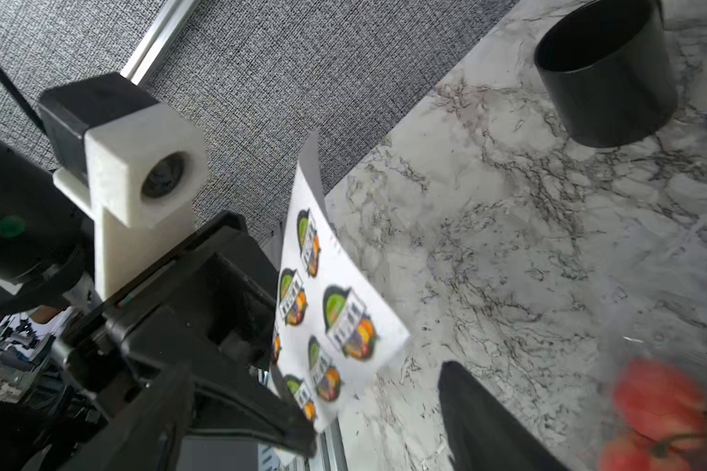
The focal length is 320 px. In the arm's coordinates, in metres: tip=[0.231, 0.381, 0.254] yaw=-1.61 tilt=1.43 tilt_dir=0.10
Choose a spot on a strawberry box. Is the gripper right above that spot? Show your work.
Strawberry box: pixel (660, 412)
Where the gripper would land: (328, 388)
Offset right in the image ≈ 0.072 m
Offset up in the image ≈ 0.031 m (measured parallel to the ground, though from here the point appears below the landing spot)
Image right, in the arm's axes = (cos(yaw), sin(yaw)) = (cos(-1.61), sin(-1.61)) = (-0.039, -0.999)
Image up, in the arm's axes = (-sin(yaw), cos(yaw)) = (0.999, -0.039)
Move = offset right · image right + offset up · image up = 0.072 · (-0.039, -0.999) + 0.031 · (0.999, -0.039) = (0.028, -0.073) m
Goal = tip + move = (0.231, 0.381) + (0.028, -0.073) = (0.259, 0.308) m
Length of the move = √(0.028² + (-0.073)²) = 0.078 m
Lined up (within 0.02 m)? 0.078 ≥ 0.02, so no
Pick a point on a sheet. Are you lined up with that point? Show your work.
Sheet: pixel (330, 319)
Where the gripper would land: (328, 388)
Offset right in the image ≈ 0.015 m
Offset up in the image ≈ 0.009 m
Image right, in the arm's axes = (cos(yaw), sin(yaw)) = (cos(-1.61), sin(-1.61)) = (-0.039, -0.999)
Image up, in the arm's axes = (-sin(yaw), cos(yaw)) = (0.999, -0.039)
Move = offset right · image right + offset up · image up = 0.015 · (-0.039, -0.999) + 0.009 · (0.999, -0.039) = (0.008, -0.015) m
Goal = tip + move = (0.231, 0.381) + (0.008, -0.015) = (0.239, 0.366) m
Length of the move = √(0.008² + (-0.015)²) = 0.017 m
Lined up (within 0.02 m)? 0.017 < 0.02, so yes
